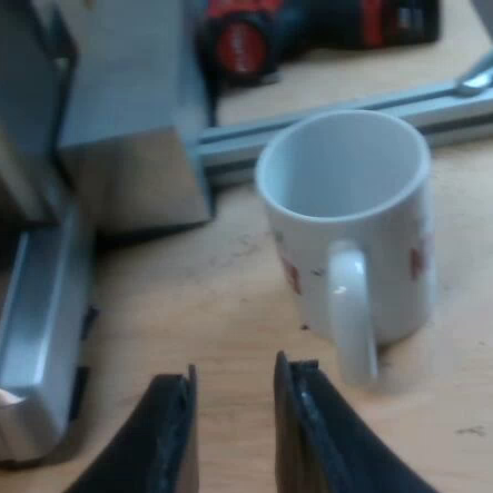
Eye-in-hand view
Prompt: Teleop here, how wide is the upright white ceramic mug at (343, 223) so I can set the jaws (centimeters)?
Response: 7.5 cm

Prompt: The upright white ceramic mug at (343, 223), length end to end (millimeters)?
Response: 123 mm

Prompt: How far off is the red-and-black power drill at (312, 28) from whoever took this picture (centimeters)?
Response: 55.2 cm

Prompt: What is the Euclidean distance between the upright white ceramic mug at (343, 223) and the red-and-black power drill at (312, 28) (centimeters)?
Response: 30.8 cm

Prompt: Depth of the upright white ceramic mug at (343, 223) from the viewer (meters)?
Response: 0.300 m

